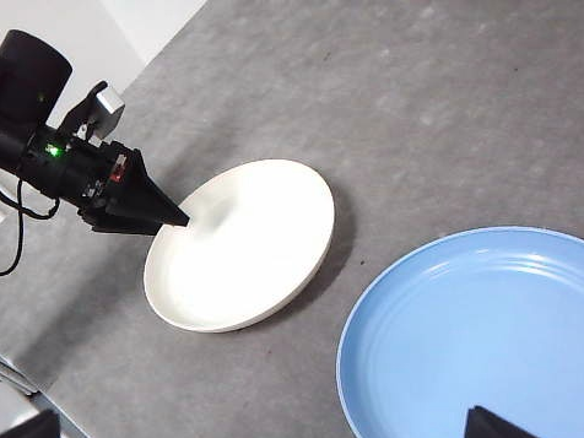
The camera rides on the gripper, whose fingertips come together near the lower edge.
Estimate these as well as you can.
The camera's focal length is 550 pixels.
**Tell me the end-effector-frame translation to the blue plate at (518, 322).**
17.2 centimeters right, 8.2 centimeters down, 23.8 centimeters forward

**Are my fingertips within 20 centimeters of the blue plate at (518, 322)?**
no

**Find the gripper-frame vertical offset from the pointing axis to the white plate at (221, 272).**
10.2 centimeters down

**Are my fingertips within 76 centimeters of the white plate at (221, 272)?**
yes

